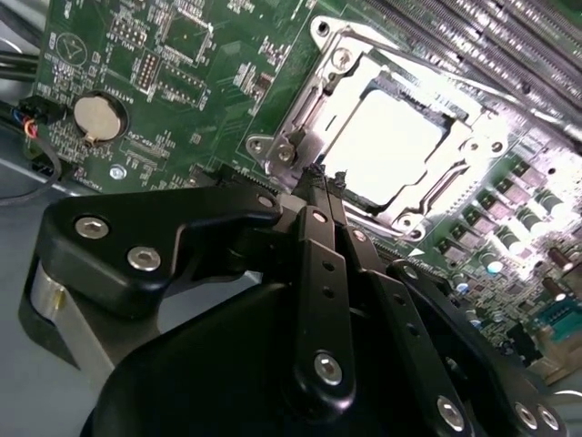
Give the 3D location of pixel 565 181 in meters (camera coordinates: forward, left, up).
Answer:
(0.170, -0.132, 0.017)

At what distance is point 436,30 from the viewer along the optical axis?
0.449 ft

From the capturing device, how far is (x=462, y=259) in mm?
196

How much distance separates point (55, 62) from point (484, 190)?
0.201m

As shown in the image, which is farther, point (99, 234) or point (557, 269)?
point (557, 269)

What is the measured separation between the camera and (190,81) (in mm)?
152

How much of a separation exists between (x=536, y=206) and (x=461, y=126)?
0.065m

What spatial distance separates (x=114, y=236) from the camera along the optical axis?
7.3cm

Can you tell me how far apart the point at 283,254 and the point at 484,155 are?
11.0 cm

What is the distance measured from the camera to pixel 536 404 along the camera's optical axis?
82 millimetres

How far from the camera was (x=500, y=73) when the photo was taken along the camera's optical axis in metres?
0.144

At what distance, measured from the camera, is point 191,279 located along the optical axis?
9.7 centimetres

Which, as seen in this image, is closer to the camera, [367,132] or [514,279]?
[367,132]

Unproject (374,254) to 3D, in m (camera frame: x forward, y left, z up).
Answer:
(0.119, -0.028, -0.012)

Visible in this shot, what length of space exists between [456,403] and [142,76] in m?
0.157

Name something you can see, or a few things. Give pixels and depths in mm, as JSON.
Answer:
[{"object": "cpu", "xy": [382, 146], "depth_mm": 156}]

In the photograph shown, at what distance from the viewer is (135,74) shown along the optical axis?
15.1 cm

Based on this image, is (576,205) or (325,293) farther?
(576,205)
